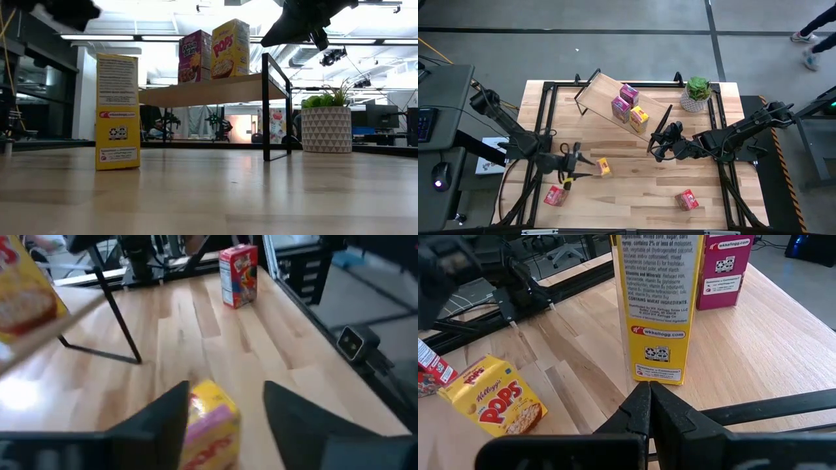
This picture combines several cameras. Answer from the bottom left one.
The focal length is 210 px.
[INFO] measured fingertip distance to the box at pixel x=209, y=421: 57 millimetres.
